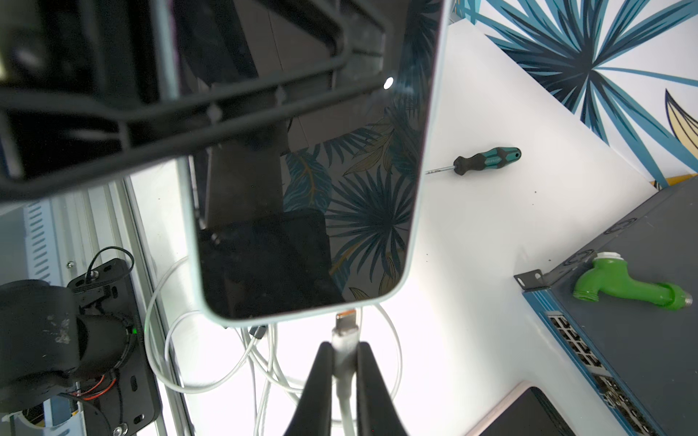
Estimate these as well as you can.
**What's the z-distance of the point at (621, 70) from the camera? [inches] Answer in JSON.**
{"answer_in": 14.5}

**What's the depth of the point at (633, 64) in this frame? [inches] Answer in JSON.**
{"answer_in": 14.0}

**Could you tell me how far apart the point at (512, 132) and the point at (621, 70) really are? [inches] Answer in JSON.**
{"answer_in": 6.2}

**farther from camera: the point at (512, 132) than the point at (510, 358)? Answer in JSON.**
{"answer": true}

